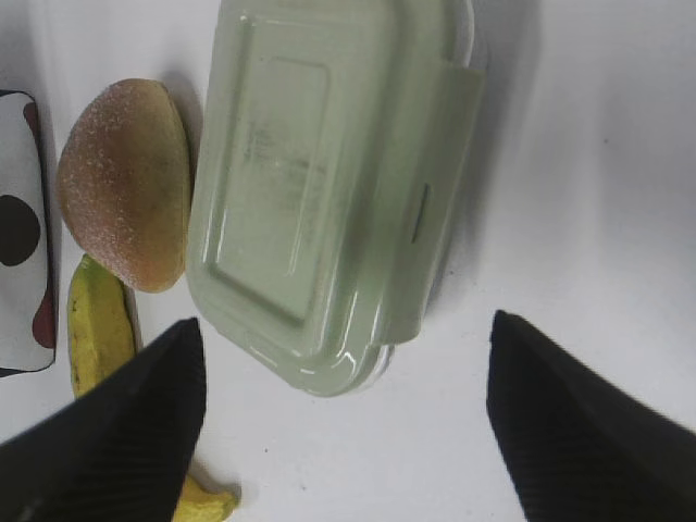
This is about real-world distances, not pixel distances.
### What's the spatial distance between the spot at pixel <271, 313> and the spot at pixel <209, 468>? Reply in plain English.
Straight-line distance, the spot at pixel <271, 313> to the spot at pixel <209, 468>: 18.4 centimetres.

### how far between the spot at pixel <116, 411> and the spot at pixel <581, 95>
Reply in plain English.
The distance of the spot at pixel <116, 411> from the spot at pixel <581, 95> is about 16.3 centimetres.

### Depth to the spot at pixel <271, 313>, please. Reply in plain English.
Measured from the camera, the spot at pixel <271, 313> is 19.4 centimetres away.

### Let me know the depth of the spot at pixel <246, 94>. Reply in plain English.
From where the picture was taken, the spot at pixel <246, 94> is about 19.5 centimetres away.

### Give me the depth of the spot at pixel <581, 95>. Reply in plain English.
The distance between the lens and the spot at pixel <581, 95> is 17.6 centimetres.

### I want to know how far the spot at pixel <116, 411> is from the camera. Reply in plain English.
The camera sees the spot at pixel <116, 411> at a depth of 8.1 centimetres.

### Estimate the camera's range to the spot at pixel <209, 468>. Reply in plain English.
The spot at pixel <209, 468> has a depth from the camera of 32.8 centimetres.

